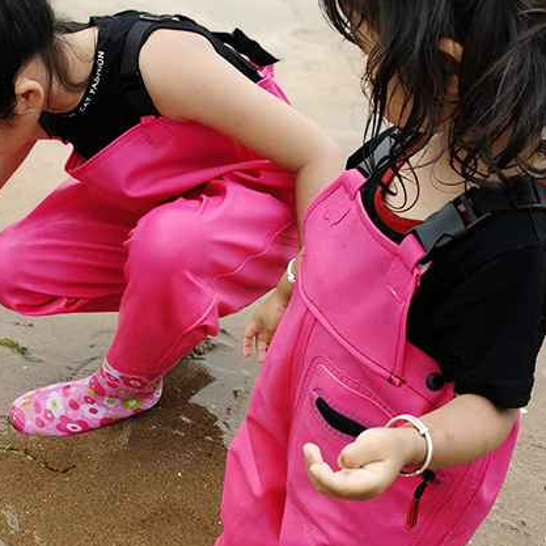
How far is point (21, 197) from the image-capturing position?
2.97m

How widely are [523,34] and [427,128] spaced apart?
6.9 inches

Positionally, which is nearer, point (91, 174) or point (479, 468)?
point (479, 468)

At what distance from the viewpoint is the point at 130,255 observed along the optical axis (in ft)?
6.26

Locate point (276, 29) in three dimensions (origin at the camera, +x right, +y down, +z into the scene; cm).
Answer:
(1, -97, 424)

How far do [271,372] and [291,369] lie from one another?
1.2 inches

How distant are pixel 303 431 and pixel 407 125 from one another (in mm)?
443

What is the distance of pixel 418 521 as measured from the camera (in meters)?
1.41

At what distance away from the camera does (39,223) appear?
7.02ft

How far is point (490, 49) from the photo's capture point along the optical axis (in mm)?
1167

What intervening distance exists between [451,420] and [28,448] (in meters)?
1.10

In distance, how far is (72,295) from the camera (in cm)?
215

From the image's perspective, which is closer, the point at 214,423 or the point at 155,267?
the point at 155,267

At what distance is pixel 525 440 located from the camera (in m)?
2.27

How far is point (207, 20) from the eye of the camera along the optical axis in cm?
417

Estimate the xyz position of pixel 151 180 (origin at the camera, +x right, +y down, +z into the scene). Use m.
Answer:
(-0.23, -0.18, 1.99)

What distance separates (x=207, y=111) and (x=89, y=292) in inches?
20.6

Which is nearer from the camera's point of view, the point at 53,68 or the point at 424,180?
the point at 424,180

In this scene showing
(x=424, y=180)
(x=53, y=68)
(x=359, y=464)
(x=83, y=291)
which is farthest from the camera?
(x=83, y=291)

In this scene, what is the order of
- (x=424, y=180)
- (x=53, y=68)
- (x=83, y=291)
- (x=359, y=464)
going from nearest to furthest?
(x=359, y=464), (x=424, y=180), (x=53, y=68), (x=83, y=291)

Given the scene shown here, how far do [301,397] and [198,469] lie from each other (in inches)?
28.2

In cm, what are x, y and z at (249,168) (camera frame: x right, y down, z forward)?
(-5, -20, 203)

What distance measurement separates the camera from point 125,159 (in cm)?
194
